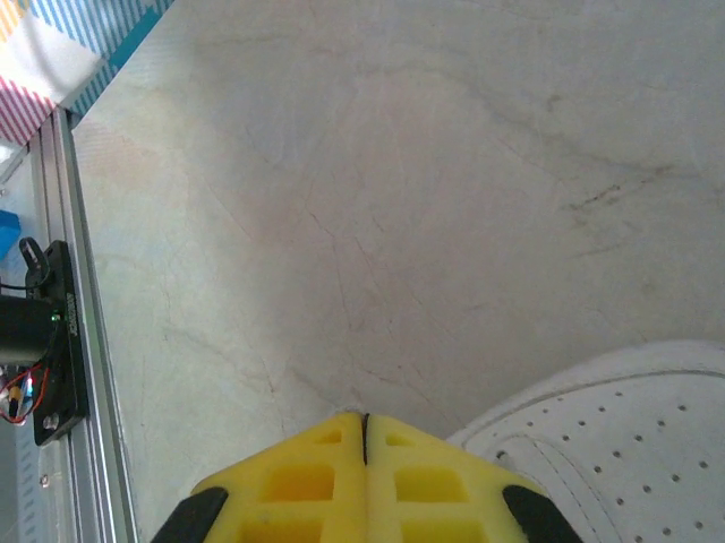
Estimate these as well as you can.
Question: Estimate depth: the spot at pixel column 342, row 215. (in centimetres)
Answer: About 27.8 centimetres.

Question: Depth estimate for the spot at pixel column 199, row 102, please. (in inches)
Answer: Roughly 15.5 inches.

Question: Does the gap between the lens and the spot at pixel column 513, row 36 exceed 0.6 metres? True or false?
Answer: false

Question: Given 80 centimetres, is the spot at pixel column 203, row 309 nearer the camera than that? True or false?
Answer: true

